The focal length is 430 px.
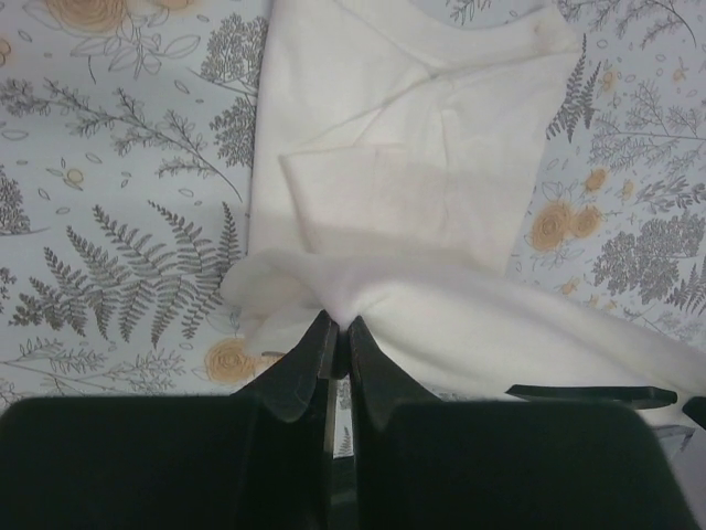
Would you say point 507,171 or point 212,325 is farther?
point 507,171

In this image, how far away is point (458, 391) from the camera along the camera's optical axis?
0.620 ft

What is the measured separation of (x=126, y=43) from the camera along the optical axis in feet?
0.723

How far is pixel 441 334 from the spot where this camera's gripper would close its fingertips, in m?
0.041

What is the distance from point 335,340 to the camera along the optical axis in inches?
4.60

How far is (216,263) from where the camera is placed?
285 mm

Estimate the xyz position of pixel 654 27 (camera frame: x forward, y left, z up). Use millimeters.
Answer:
(331, -240, 187)

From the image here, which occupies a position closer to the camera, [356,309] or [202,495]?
[202,495]

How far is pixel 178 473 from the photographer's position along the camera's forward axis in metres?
0.030

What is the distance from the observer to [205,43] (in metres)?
0.233

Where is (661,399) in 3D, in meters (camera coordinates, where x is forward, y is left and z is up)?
(0.221, -0.164, -0.067)

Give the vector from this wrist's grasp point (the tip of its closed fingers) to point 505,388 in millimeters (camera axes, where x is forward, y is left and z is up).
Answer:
(39, -72, -34)

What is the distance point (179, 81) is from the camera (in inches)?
9.27

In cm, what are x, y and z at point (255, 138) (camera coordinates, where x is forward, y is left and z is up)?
(26.2, 5.4, 7.9)

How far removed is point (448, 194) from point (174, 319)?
21.5cm

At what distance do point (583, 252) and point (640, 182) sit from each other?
8.1cm

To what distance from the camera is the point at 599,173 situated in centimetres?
37.3

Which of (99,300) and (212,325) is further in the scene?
(212,325)

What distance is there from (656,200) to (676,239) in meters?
0.068

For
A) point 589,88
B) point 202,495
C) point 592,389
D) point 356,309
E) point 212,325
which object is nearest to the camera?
point 202,495

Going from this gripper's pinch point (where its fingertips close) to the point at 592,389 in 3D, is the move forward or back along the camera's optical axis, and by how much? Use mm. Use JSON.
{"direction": "forward", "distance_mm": 56}

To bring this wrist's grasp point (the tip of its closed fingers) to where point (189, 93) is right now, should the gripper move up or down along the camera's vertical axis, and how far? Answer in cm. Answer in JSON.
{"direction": "up", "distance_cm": 11.6}

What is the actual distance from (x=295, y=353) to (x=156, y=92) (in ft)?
0.648

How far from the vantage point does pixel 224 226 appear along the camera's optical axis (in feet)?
0.908

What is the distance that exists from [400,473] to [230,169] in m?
0.255

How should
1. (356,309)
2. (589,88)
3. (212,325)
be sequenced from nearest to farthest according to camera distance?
1. (356,309)
2. (212,325)
3. (589,88)

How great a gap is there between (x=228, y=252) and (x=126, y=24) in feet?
0.446
